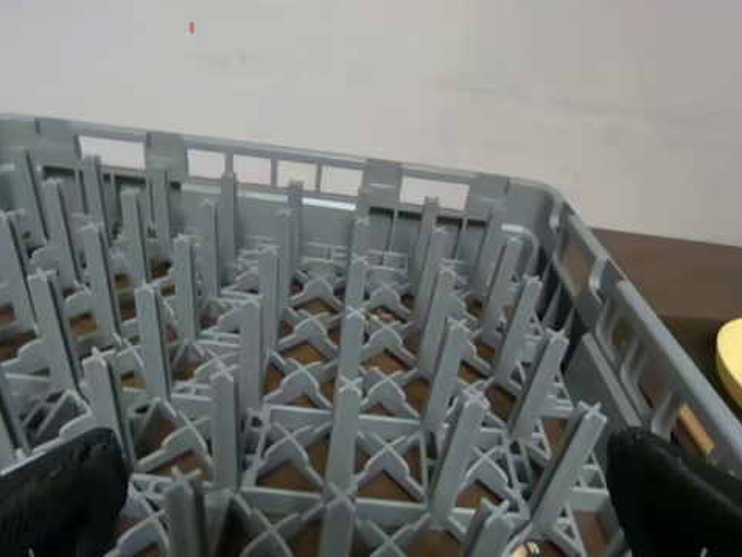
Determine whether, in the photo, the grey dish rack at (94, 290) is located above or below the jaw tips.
Above
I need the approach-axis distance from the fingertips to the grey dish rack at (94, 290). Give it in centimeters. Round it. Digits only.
21
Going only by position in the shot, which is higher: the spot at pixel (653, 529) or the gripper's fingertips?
The gripper's fingertips
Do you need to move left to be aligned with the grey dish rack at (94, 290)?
Yes
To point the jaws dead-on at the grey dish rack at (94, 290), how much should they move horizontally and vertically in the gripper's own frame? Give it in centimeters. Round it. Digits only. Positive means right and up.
(-17, -7)
